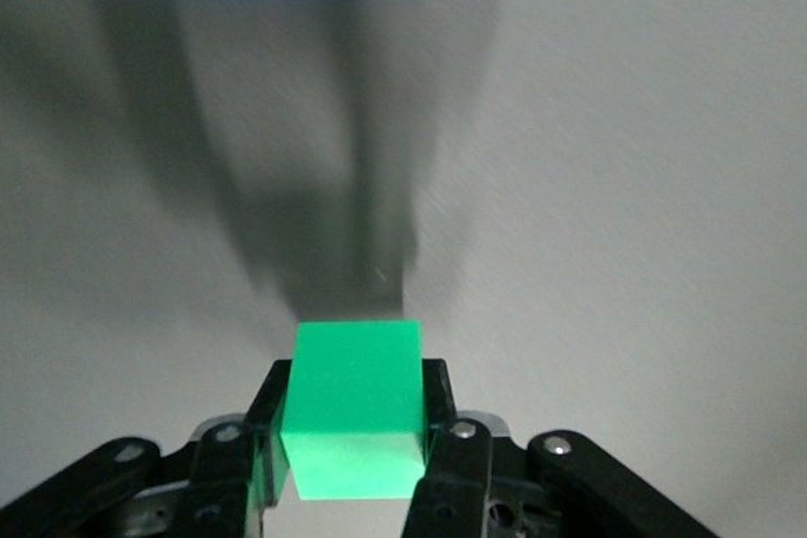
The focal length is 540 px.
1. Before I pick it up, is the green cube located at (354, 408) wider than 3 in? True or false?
false
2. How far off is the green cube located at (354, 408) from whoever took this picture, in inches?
5.2 in
